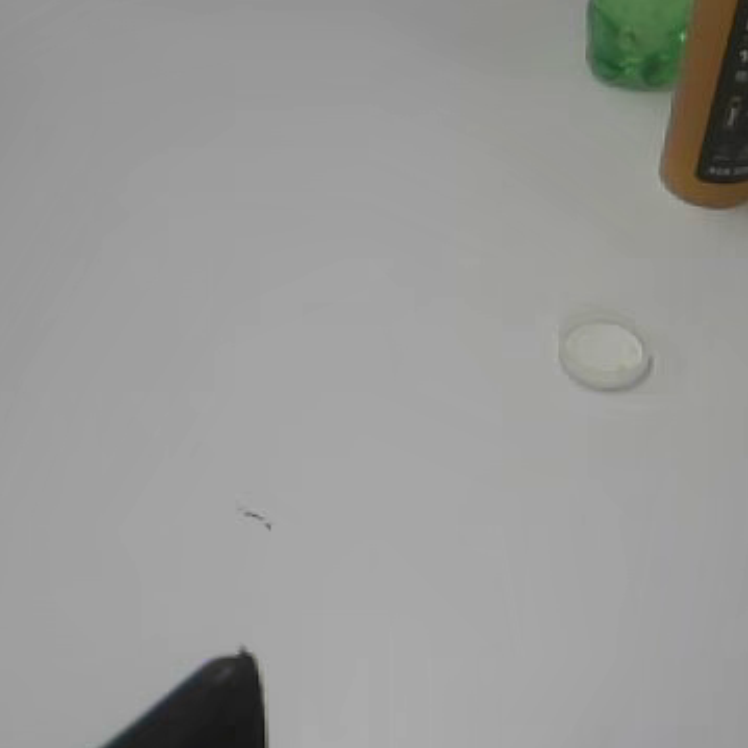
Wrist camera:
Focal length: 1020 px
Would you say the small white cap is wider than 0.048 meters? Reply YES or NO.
NO

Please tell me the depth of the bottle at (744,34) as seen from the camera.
0.421 meters

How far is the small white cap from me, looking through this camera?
0.440 meters

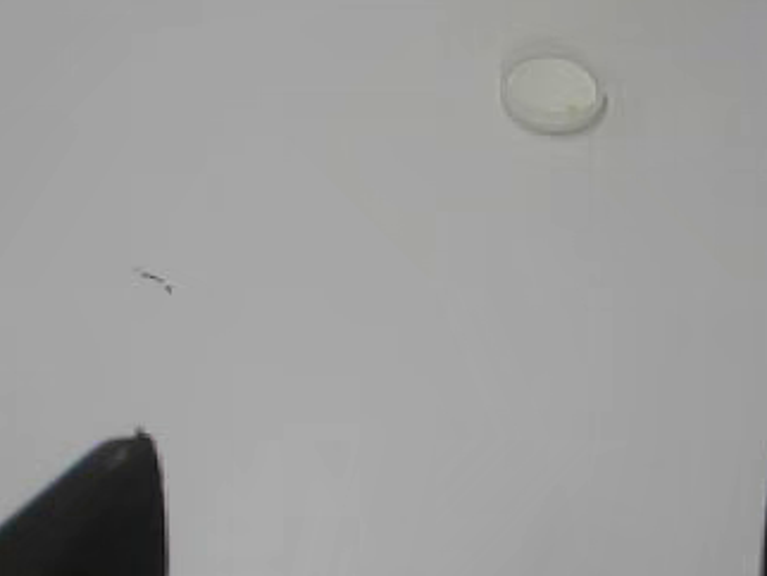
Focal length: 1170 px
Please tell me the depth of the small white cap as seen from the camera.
0.439 meters

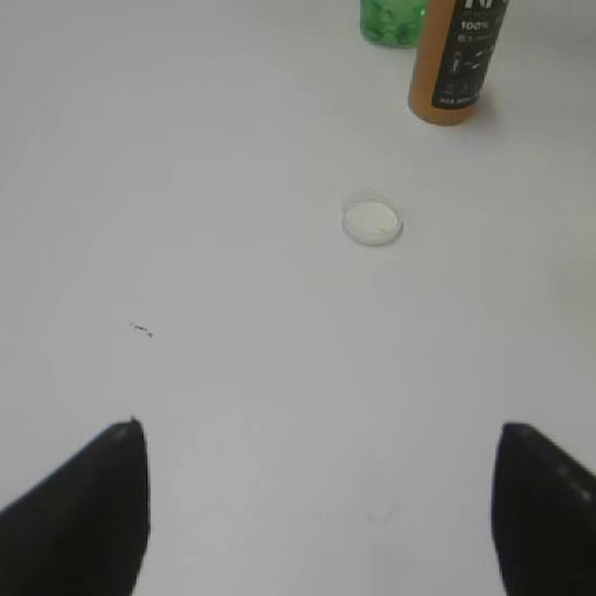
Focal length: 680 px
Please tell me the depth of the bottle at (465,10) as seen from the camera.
0.422 meters

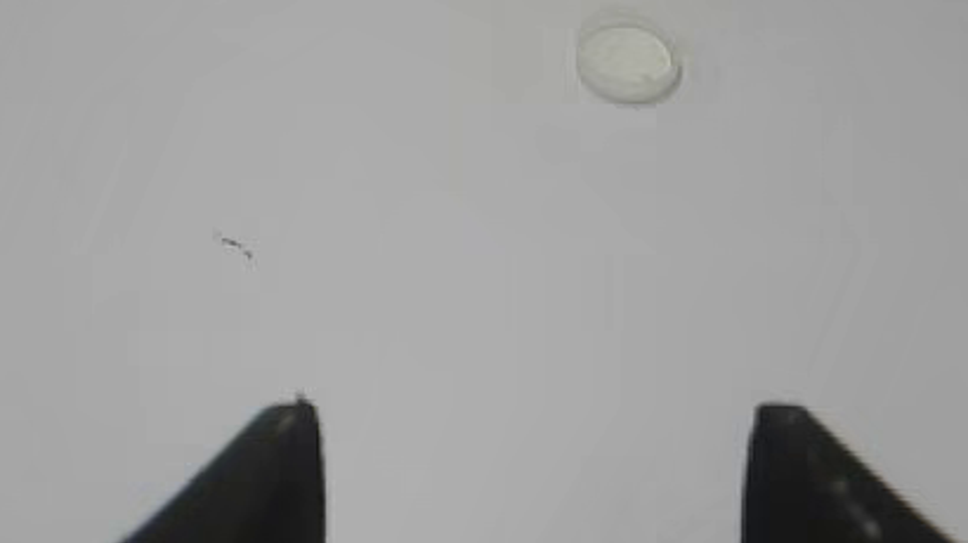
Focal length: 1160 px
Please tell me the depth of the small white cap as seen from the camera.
0.439 meters

